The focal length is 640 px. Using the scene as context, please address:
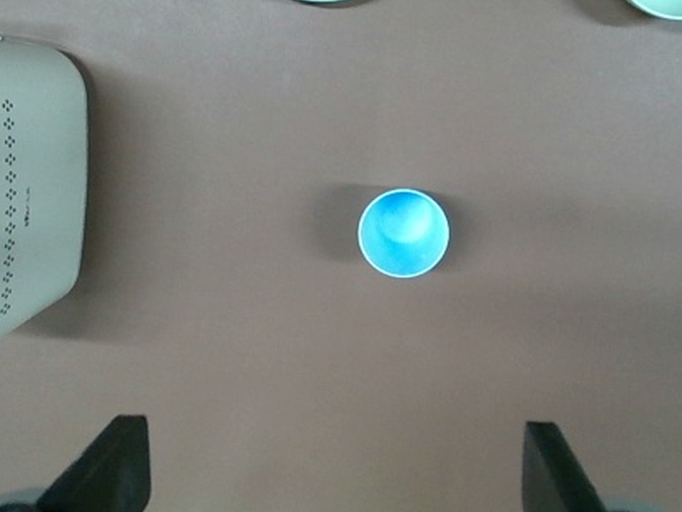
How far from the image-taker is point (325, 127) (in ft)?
1.989

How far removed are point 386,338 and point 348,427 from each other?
0.107m

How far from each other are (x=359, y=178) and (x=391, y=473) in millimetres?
320

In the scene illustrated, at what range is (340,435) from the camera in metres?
0.688

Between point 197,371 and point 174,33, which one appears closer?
point 174,33

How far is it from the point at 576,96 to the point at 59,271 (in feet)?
1.664

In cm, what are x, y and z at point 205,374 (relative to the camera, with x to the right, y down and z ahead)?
(-14.0, 12.3, 68.0)

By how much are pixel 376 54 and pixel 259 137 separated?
0.136 meters

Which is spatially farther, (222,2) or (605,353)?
(605,353)

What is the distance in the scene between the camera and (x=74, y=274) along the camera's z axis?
63.3cm

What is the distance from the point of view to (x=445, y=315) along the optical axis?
2.119 feet

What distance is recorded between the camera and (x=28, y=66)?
0.513m

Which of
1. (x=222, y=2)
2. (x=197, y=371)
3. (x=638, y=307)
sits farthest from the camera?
(x=197, y=371)

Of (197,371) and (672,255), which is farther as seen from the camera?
(197,371)

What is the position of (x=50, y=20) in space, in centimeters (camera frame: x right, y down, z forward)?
(-27.5, -22.3, 60.0)

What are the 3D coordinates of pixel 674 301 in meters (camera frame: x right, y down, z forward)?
(0.337, 0.046, 0.625)

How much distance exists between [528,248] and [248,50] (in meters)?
0.333

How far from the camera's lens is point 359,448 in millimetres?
690

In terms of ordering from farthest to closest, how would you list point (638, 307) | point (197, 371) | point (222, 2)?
point (197, 371) → point (638, 307) → point (222, 2)

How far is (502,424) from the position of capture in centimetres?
67.1

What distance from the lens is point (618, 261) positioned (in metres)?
0.619

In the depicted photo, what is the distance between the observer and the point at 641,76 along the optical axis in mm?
572

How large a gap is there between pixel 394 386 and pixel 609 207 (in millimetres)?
283
